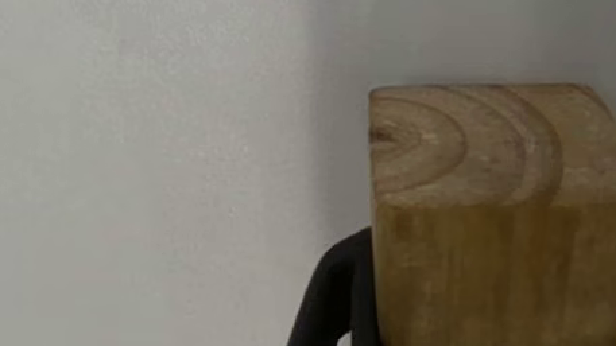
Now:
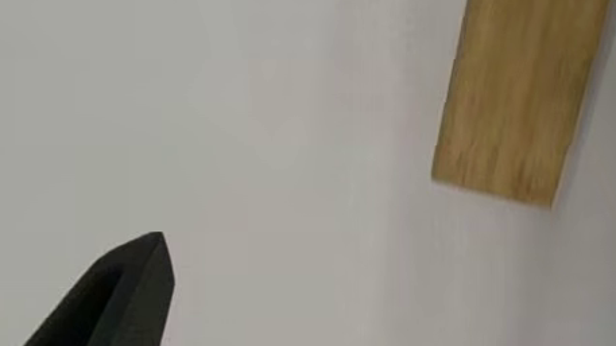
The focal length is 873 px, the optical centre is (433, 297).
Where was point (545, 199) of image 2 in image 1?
out of view
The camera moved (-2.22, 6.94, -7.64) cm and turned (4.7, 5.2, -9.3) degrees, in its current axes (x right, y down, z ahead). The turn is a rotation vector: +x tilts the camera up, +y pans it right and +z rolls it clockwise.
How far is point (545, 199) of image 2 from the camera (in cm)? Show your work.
Match in image 1: out of view, so can't triangulate
Estimated depth ≈ 19.6 cm
